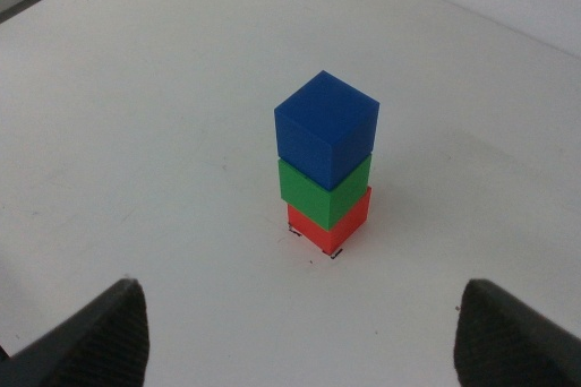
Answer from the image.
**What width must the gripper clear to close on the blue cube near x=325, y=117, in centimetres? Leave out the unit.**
7.1

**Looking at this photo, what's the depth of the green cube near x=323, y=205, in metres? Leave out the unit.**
0.385

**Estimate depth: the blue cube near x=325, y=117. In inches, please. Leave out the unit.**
13.2

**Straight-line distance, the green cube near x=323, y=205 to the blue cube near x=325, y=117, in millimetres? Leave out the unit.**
78

